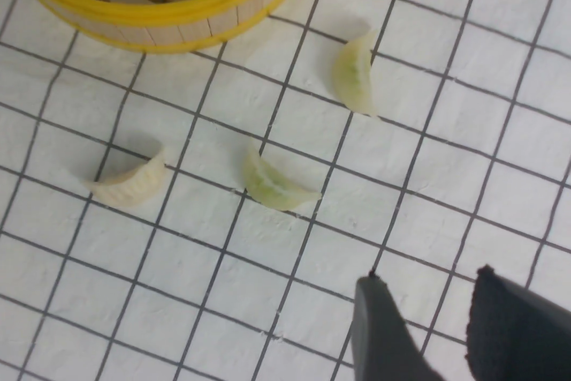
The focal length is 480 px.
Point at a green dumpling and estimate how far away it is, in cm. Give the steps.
Position in the image: (276, 183)
Edges: (262, 204), (282, 174)
Span in the image = sqrt((282 - 262)**2 + (204 - 174)**2) = 36 px
Actual span ~ 2.3 cm
Distance = focal length * actual span / span in the image = 480 * 2.3 / 36 = 30.7 cm
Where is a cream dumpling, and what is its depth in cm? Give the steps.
Position in the image: (129, 184)
Edges: (97, 198), (166, 166)
Span in the image = sqrt((166 - 97)**2 + (198 - 166)**2) = 76 px
Actual span ~ 4.9 cm
Distance = focal length * actual span / span in the image = 480 * 4.9 / 76 = 30.9 cm
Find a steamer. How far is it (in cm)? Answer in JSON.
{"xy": [164, 31], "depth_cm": 28.6}
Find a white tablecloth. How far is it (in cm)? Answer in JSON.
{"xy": [19, 237], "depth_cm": 32.6}
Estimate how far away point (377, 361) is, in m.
0.084
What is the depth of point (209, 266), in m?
0.323
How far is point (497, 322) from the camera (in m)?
0.096
